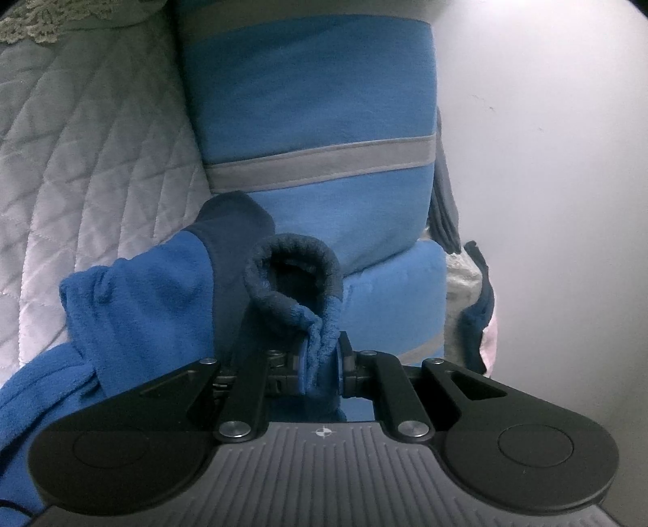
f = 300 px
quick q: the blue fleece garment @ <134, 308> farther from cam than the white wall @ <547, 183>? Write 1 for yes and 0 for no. 0
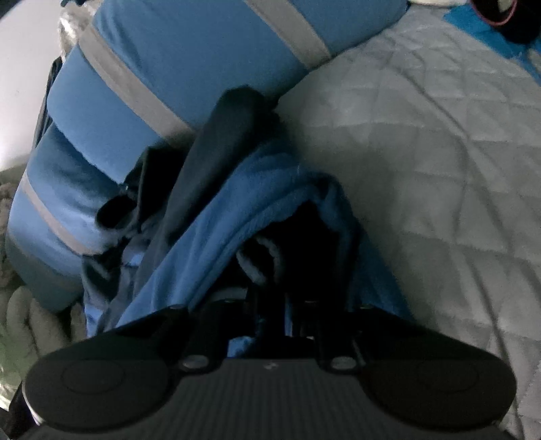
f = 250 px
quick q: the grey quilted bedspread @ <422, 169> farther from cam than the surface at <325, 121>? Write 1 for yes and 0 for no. 0
